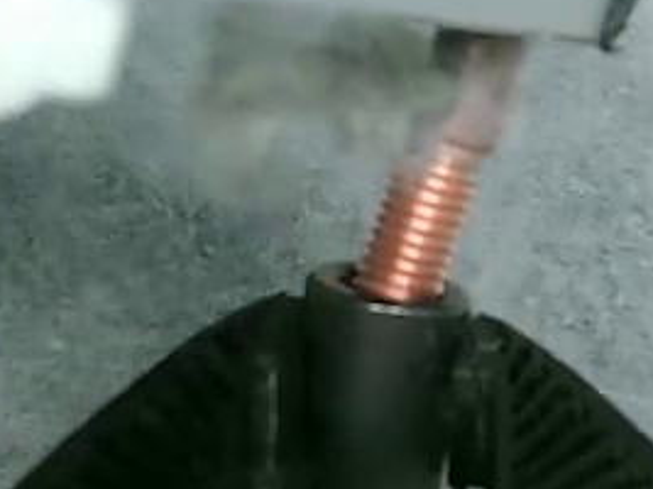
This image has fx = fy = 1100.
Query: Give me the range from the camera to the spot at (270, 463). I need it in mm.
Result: 112
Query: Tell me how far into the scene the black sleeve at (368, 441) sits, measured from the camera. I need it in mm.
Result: 119
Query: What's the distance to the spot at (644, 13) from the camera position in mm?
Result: 494
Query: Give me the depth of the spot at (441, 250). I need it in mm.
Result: 121
